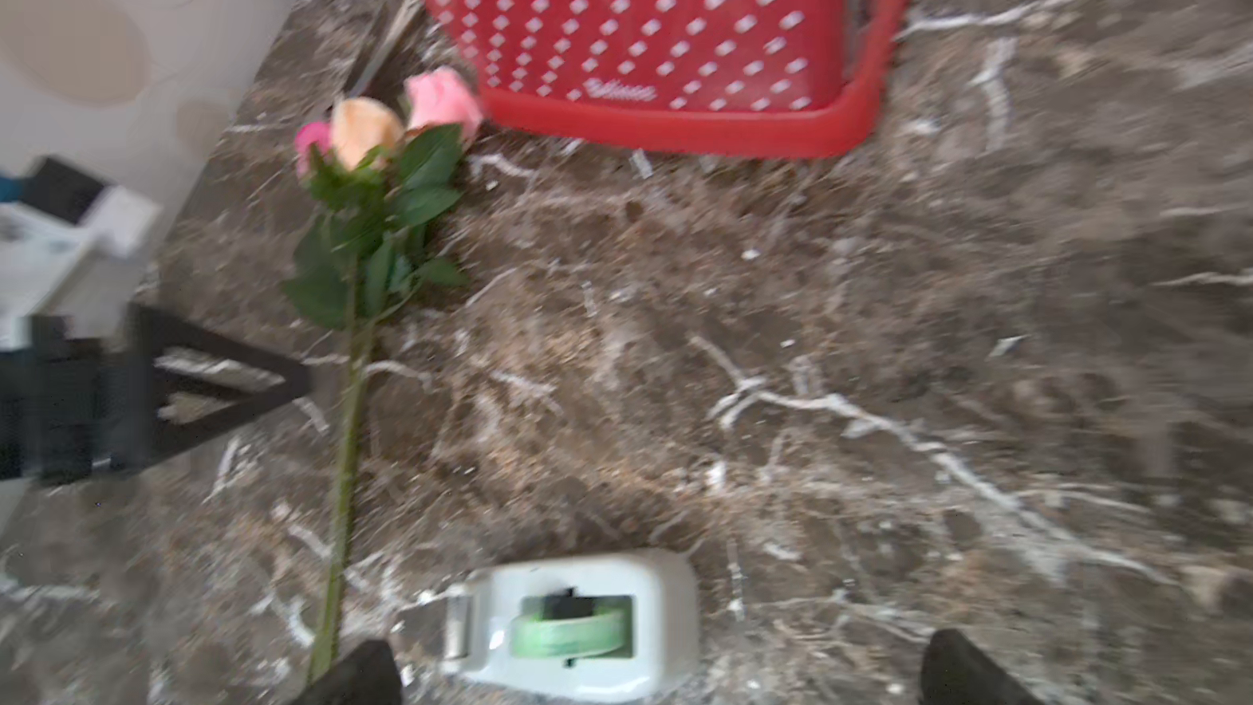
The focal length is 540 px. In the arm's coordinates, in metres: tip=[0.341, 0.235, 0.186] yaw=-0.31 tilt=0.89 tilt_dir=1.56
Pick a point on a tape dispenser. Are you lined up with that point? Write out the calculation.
Tape dispenser: pixel (585, 626)
Going straight down, the gripper lands at: (790, 615)
Error right in the image ≈ -0.077 m
Error up in the image ≈ -0.004 m
Image right, in the arm's axes = (cos(yaw), sin(yaw)) = (cos(-0.31), sin(-0.31)) = (0.952, -0.305)
Image up, in the arm's axes = (-sin(yaw), cos(yaw)) = (0.305, 0.952)
Move = error right × image right + error up × image up = -0.077 × (0.952, -0.305) + (-0.004) × (0.305, 0.952) = (-0.075, 0.020) m
Target = tip + move = (0.341, 0.235) + (-0.075, 0.020) = (0.266, 0.255) m
Length of the move = √((-0.075)² + 0.020²) = 0.078 m
Lined up (within 0.02 m)? 0.078 ≥ 0.02, so no
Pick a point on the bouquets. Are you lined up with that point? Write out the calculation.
Bouquets: pixel (370, 216)
Going straight down, the gripper lands at: (790, 615)
Error right in the image ≈ -0.270 m
Error up in the image ≈ 0.239 m
Image right, in the arm's axes = (cos(yaw), sin(yaw)) = (cos(-0.31), sin(-0.31)) = (0.952, -0.305)
Image up, in the arm's axes = (-sin(yaw), cos(yaw)) = (0.305, 0.952)
Move = error right × image right + error up × image up = -0.270 × (0.952, -0.305) + 0.239 × (0.305, 0.952) = (-0.184, 0.310) m
Target = tip + move = (0.341, 0.235) + (-0.184, 0.310) = (0.157, 0.545) m
Length of the move = √((-0.184)² + 0.310²) = 0.360 m
Lined up (within 0.02 m)? 0.360 ≥ 0.02, so no
